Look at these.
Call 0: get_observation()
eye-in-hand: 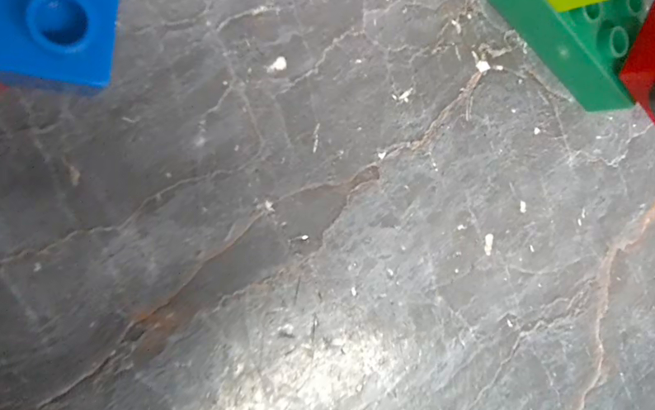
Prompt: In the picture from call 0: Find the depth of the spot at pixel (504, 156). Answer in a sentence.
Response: The camera is 7.2 in from the spot at pixel (504, 156).

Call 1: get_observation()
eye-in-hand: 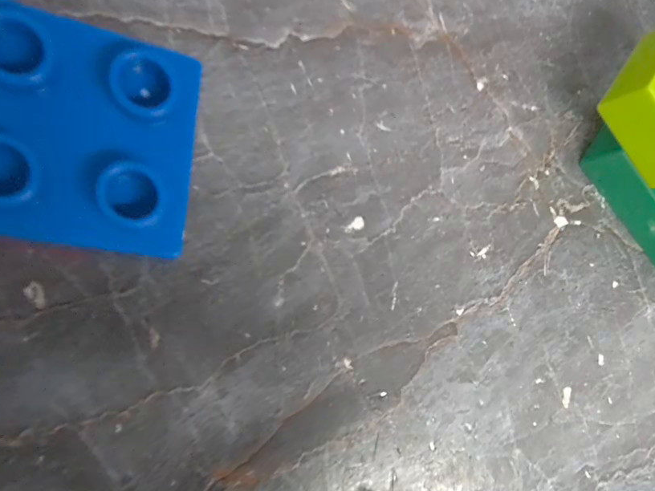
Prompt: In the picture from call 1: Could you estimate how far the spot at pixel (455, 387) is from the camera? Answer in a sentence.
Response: The camera is 5.9 in from the spot at pixel (455, 387).

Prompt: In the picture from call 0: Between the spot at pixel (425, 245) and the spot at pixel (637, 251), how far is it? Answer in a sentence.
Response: It's about 4.2 in.

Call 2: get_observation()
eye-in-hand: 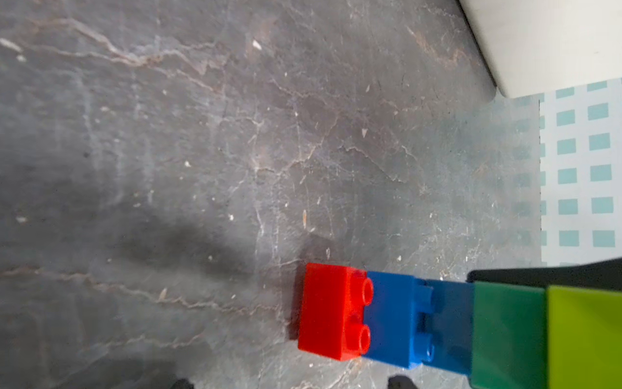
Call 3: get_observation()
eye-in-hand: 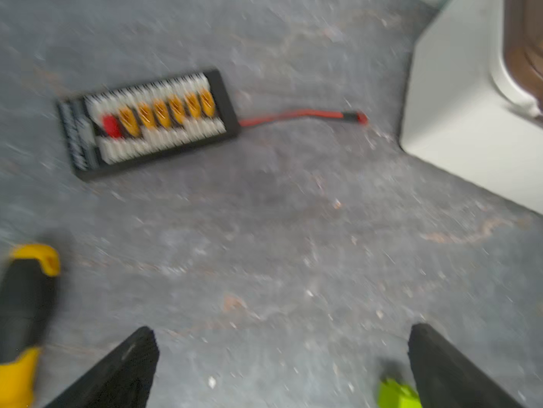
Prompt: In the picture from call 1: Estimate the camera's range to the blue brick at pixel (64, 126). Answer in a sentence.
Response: I'd say 3.6 in.

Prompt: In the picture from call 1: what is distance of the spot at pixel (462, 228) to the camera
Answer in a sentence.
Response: It's about 6.1 in away.

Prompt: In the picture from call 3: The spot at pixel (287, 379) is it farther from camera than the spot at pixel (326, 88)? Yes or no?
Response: no

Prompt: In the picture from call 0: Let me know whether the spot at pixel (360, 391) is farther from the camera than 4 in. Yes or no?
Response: yes

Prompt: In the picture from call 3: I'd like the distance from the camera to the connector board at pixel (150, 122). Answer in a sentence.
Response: I'd say 9.2 in.

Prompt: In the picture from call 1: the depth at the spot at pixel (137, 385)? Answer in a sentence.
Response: I'd say 5.0 in.

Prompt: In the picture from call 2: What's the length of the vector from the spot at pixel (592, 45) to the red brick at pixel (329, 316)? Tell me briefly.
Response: Around 14.6 in.

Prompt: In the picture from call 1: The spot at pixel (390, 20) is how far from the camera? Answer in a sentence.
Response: It's roughly 6.1 in from the lens.

